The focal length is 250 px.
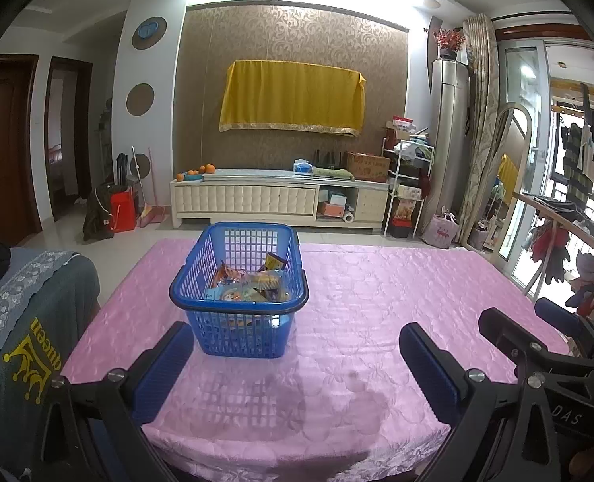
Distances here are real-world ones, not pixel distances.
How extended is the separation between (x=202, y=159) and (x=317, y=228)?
113.6 centimetres

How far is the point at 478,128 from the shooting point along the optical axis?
149.5 cm

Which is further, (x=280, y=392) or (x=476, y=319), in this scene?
(x=476, y=319)

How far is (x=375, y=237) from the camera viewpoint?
1883 mm

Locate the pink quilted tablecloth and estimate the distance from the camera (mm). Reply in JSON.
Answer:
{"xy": [370, 302], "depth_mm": 477}

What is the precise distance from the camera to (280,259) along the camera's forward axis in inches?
18.91

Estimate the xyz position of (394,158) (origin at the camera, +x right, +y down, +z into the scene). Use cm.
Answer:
(78.1, -66.9, 177.8)

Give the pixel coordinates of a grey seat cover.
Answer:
[25,322]

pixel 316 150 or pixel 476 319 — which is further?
pixel 316 150

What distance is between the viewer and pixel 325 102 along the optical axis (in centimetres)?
172.5

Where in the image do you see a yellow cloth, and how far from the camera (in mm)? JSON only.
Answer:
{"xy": [293, 98], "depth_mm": 1686}

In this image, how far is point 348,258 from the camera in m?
0.643

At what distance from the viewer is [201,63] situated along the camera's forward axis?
151.3cm

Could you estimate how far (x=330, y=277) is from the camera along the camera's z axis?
55.5cm

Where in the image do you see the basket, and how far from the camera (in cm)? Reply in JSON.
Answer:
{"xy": [238, 290], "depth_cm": 36.2}

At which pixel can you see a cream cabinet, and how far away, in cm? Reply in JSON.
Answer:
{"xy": [279, 197], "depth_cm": 175.3}

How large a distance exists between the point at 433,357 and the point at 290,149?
203.2 centimetres

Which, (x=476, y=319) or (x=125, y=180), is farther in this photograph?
(x=125, y=180)

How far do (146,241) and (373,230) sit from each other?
1804 mm

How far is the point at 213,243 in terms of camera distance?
1.507 feet

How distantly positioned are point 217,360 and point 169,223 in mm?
1806

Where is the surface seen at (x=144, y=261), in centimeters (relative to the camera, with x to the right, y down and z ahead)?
(-39.1, 4.8, 53.7)
